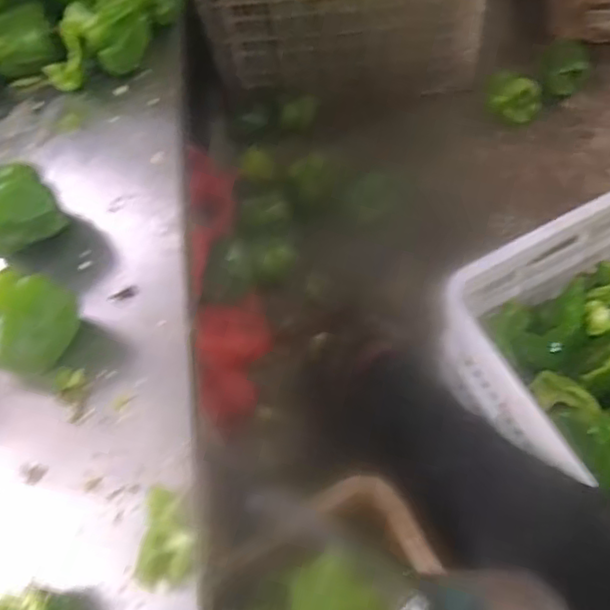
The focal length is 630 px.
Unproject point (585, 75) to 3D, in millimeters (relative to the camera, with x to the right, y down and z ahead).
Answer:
(567, -464, 1191)

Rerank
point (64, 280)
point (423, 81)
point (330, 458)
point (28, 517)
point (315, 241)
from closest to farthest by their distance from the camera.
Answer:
point (28, 517), point (64, 280), point (330, 458), point (315, 241), point (423, 81)

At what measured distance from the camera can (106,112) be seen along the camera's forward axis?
73.7cm

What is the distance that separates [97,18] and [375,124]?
65.5cm

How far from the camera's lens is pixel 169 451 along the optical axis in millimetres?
531

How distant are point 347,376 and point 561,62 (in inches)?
30.23

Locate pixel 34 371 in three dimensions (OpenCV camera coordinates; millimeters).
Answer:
(-223, 54, 550)

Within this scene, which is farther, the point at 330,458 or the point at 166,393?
the point at 330,458

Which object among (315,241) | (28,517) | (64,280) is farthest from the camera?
(315,241)

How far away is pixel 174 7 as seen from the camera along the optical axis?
808mm

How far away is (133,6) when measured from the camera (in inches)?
28.27

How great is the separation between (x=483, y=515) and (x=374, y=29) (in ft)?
2.83

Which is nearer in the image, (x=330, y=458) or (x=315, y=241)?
(x=330, y=458)

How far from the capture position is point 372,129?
1245 millimetres

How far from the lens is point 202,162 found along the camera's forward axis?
43.42 inches

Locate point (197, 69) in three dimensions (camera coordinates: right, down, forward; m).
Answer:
(-0.199, -0.439, 1.160)

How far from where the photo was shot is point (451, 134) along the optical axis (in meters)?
1.16

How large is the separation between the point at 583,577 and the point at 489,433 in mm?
203

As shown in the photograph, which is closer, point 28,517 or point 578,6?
point 28,517

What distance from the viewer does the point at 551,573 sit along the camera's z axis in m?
0.46

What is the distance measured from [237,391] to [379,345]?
208mm

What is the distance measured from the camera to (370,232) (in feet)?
3.25

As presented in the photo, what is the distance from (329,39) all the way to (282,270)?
1.467 ft
